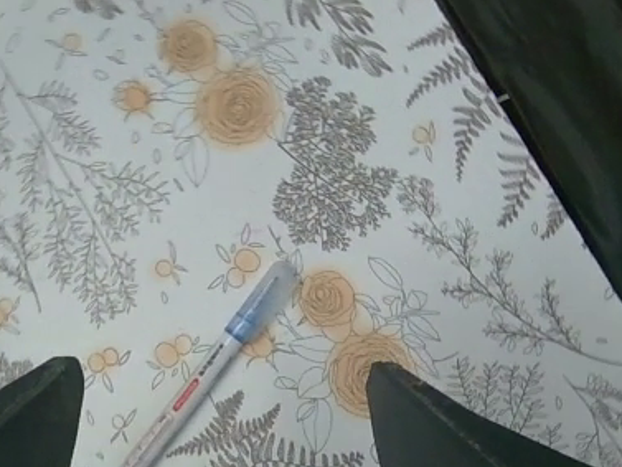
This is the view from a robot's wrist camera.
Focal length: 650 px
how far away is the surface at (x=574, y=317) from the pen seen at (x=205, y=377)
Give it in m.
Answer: Around 0.170 m.
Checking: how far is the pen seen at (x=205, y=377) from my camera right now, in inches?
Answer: The pen seen at (x=205, y=377) sits about 11.7 in away.
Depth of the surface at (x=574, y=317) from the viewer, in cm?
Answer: The depth is 30.5 cm.
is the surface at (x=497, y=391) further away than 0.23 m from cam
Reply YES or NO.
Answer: YES
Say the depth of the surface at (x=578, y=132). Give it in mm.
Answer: Estimated at 319 mm.
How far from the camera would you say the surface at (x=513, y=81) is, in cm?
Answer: It's roughly 32.4 cm from the lens.
